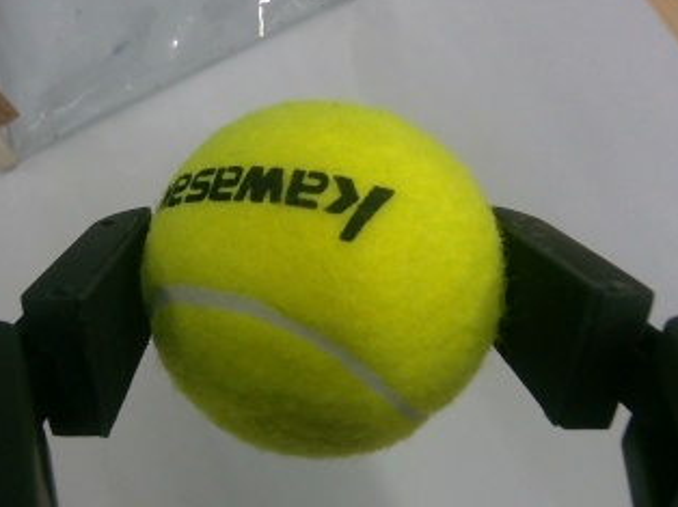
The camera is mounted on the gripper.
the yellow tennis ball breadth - 6.1 cm
